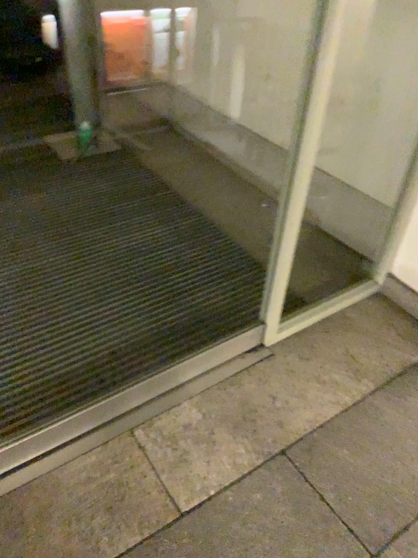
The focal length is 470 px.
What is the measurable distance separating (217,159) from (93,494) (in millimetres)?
2235

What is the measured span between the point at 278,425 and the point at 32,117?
2.92 metres

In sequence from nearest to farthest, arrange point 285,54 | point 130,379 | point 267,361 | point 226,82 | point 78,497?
point 78,497 → point 130,379 → point 267,361 → point 285,54 → point 226,82

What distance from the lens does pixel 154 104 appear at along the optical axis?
3609mm

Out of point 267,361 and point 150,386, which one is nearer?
point 150,386

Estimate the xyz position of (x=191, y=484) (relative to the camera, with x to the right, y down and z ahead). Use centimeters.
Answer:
(-5, 60, 133)

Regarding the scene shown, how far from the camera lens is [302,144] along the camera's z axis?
51.7 inches

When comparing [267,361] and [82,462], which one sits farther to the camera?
[267,361]

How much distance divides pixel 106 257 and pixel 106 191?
23.9 inches

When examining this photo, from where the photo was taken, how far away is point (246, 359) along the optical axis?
170cm

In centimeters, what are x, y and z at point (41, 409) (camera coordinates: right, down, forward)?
(-53, 44, 149)

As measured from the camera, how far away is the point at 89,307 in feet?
6.22

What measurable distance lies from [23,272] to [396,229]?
5.22ft

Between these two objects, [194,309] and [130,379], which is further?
[194,309]

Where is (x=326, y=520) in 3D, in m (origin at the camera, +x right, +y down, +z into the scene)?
(0.32, 0.67, 1.27)

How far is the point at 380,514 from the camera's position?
130 cm

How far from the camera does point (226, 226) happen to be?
2.43 m

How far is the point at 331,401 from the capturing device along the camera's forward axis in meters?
1.59

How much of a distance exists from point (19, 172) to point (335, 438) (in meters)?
2.28

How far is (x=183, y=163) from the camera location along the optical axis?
2938mm

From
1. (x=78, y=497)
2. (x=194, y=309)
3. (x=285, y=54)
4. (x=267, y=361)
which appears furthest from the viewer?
(x=285, y=54)

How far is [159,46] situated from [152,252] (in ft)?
6.40

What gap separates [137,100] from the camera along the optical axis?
3.71 m
